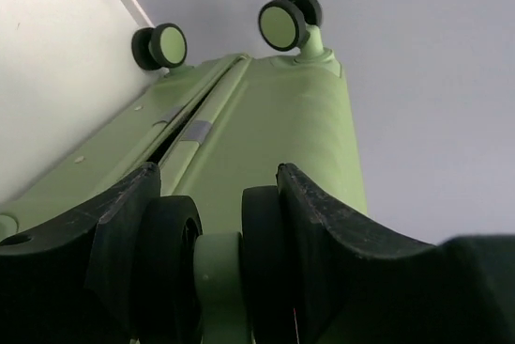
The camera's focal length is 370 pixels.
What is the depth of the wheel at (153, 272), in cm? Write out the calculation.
Real size ≈ 1.7 cm
Edges: (132, 273), (192, 272)
Size in the image = √((192 - 132)² + (273 - 272)²) = 60 px
Distance = focal length · real size / size in the image = 370 · 1.7 / 60 = 10.5 cm
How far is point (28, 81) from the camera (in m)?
0.324
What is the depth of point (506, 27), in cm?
42.0
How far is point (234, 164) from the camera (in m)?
0.241
